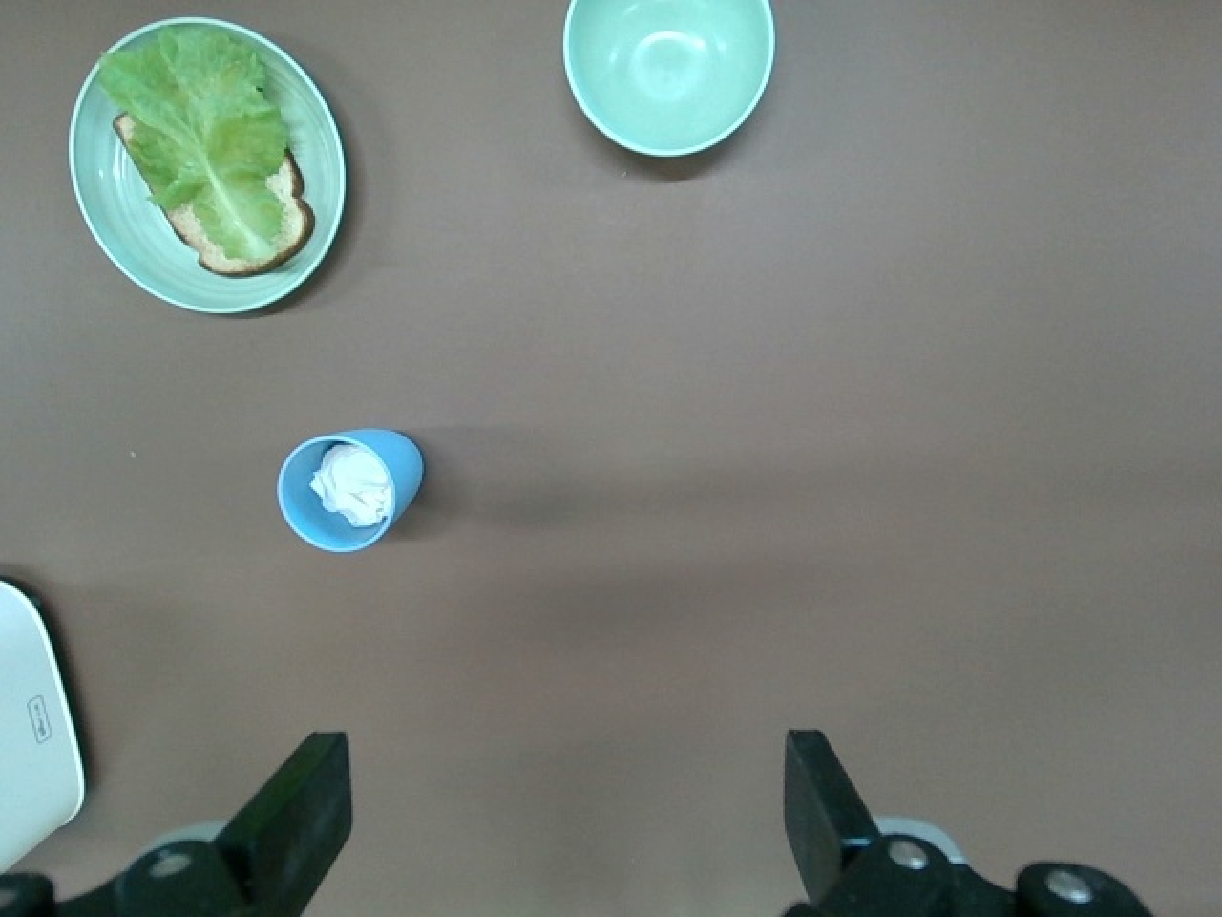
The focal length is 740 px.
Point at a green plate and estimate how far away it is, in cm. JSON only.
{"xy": [125, 230], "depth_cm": 54.4}
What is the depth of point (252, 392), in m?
0.58
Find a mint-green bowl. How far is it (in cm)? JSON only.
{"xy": [667, 67], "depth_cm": 51.0}
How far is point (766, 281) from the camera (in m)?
0.55
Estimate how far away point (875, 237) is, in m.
0.54
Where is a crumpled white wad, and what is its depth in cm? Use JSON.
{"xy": [350, 491], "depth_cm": 53.3}
